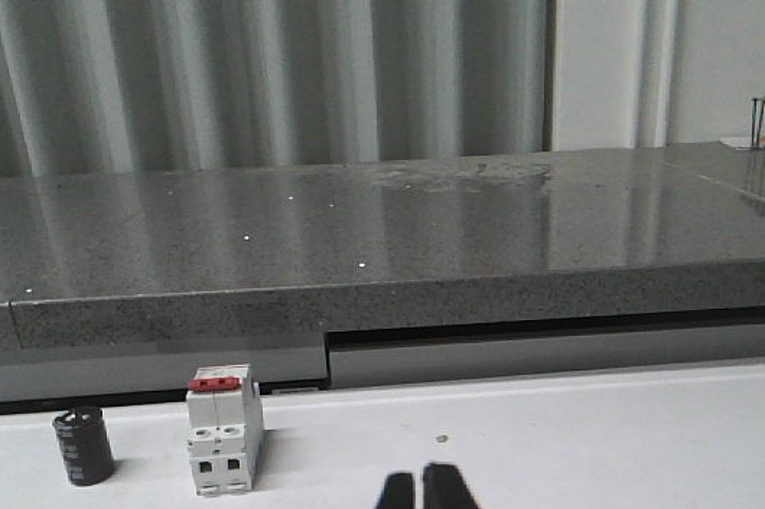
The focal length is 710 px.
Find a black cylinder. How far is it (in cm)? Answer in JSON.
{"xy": [78, 428], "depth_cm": 46.7}
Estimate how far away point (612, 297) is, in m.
0.572
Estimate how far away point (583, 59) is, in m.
1.066
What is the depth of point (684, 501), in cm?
44.2
